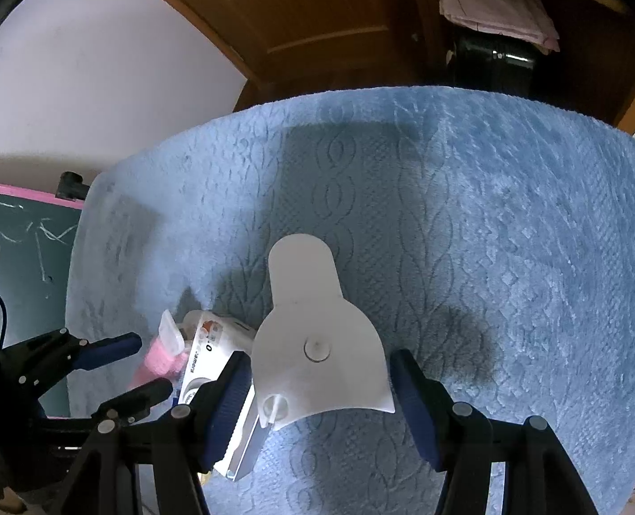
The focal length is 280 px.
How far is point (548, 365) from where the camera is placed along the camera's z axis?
80 millimetres

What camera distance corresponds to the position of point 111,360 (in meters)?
0.148

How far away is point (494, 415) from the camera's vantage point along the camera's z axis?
3.38 inches

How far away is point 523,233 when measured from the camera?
0.317 ft

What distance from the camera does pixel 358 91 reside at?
14.6cm

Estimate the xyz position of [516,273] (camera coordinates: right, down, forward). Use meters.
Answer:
(0.085, 0.005, 0.095)

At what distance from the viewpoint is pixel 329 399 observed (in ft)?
0.297

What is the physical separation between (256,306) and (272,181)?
71 mm

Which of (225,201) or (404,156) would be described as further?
(225,201)

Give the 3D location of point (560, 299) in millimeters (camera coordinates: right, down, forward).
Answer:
(105, 15, 84)

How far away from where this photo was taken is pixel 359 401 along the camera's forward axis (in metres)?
0.091

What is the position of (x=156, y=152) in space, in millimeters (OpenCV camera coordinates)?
(-160, -109, 227)

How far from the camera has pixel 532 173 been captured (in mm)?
98

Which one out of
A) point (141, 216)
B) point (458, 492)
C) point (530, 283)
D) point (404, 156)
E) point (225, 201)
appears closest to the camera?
point (458, 492)

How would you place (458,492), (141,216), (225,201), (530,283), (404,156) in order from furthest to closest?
(141,216), (225,201), (404,156), (530,283), (458,492)

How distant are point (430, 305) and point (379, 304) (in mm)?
22

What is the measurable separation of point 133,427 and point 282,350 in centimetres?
6.2

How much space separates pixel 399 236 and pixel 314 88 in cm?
112.5

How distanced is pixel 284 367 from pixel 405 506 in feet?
0.321

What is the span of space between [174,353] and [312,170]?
0.127 meters

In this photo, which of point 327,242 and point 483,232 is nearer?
point 483,232

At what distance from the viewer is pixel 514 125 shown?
10.5 cm
